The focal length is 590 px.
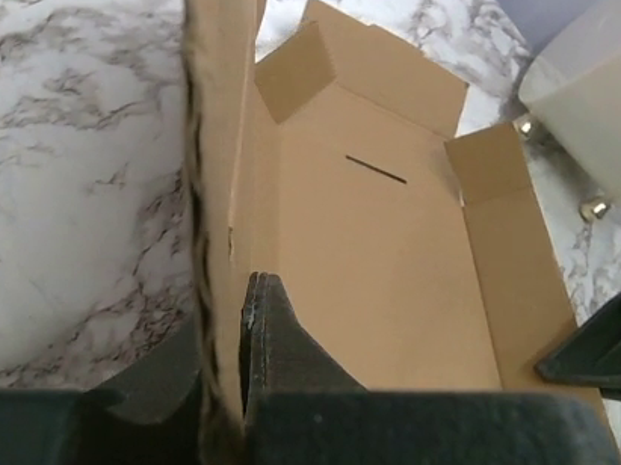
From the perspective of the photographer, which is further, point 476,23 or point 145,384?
point 476,23

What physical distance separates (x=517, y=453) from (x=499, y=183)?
47.8 centimetres

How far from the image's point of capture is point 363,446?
3.2 cm

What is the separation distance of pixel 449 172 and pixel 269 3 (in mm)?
209

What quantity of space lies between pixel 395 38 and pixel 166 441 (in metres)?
0.473

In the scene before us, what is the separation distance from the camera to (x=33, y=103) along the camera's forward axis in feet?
1.039

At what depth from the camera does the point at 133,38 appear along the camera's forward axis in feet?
1.252

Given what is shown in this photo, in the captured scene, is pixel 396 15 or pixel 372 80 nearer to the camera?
pixel 372 80

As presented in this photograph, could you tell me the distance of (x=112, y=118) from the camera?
1.132 feet

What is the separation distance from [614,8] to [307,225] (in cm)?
49.2

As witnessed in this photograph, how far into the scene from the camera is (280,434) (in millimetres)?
32

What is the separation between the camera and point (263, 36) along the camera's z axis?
18.23 inches

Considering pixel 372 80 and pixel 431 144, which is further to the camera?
pixel 431 144

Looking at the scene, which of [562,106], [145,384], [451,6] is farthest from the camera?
[451,6]

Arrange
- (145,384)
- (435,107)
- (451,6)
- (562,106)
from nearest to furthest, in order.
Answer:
(145,384) < (435,107) < (562,106) < (451,6)

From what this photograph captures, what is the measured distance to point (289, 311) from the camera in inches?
4.57

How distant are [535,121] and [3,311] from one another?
0.564m

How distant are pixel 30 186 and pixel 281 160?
6.23 inches

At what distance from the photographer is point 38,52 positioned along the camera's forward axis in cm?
33.2

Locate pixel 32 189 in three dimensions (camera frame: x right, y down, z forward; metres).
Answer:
(-0.143, -0.022, 0.296)

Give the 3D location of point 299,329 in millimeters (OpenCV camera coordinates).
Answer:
(-2, 17, 105)

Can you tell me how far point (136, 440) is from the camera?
4.2cm

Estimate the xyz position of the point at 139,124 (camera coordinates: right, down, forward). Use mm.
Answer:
(-105, -66, 355)
